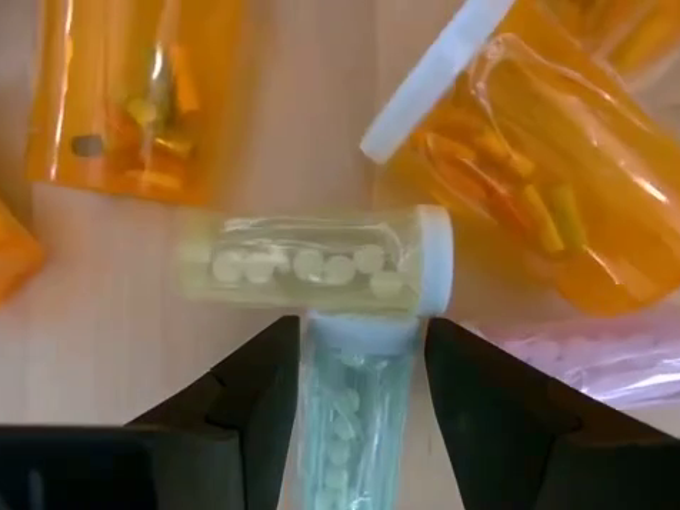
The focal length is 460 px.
The spot at pixel (99,263) sits 0.116 m from the camera.
Checking the spot at pixel (326,286) against the spot at pixel (176,486), the farther from the camera turns out to be the spot at pixel (326,286).
The Euclidean distance from the spot at pixel (382,475) to the spot at pixel (99,263) measures 0.089 m.
